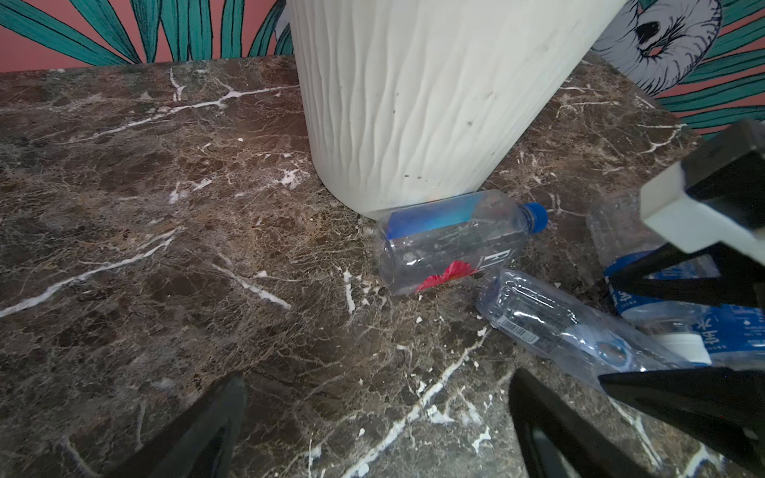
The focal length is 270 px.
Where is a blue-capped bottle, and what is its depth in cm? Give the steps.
Pixel: (442, 239)
Endpoints: (450, 198), (471, 273)
Apparent size = √((471 - 450)² + (273 - 198)²) = 78 px
Physical size ≈ 6.6 cm
Depth = focal length × physical size / apparent size = 270 × 6.6 / 78 = 22.8 cm
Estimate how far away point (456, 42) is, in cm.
13.6
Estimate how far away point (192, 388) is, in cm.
20.1
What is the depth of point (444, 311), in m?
0.257
